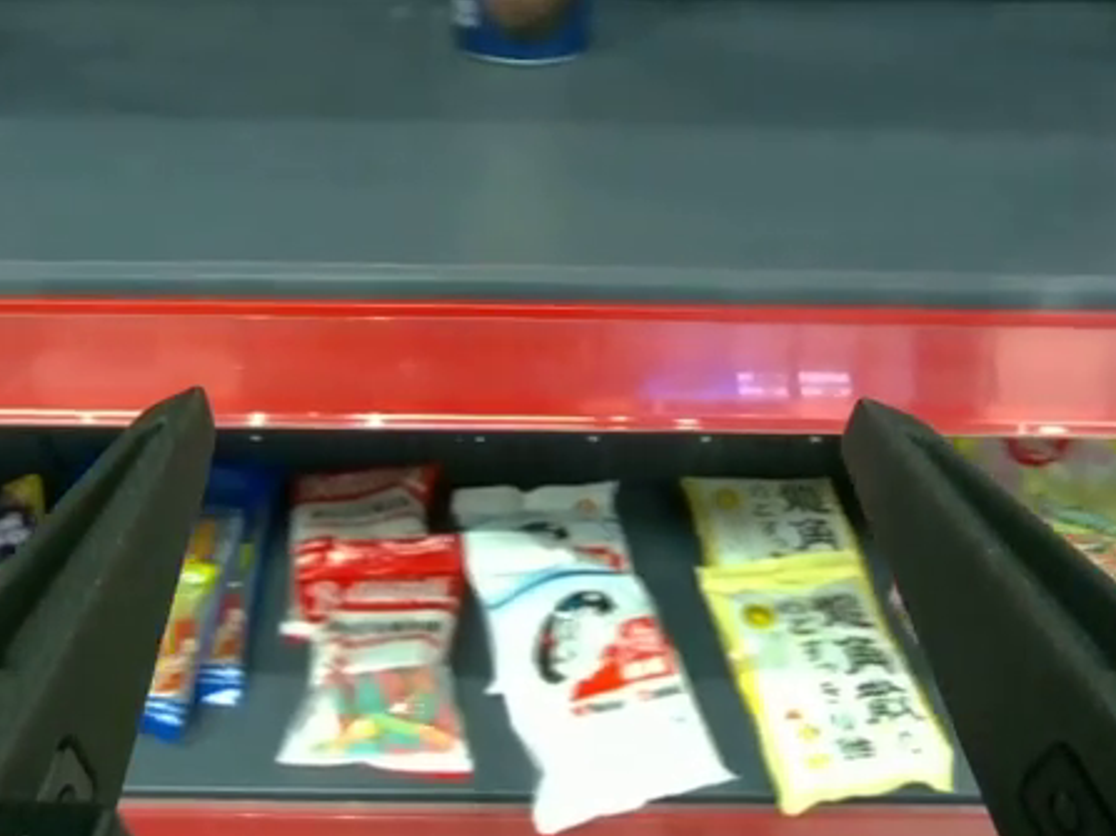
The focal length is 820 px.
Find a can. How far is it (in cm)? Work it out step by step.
Location: (538, 33)
Opposite edges: (455, 29), (587, 29)
Apparent size = 587 - 455 = 132 px
True size ≈ 6.0 cm
Depth = focal length × true size / apparent size = 820 × 6.0 / 132 = 37.3 cm
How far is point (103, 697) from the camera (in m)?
0.09
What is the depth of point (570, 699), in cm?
53.2
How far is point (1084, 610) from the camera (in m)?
0.09
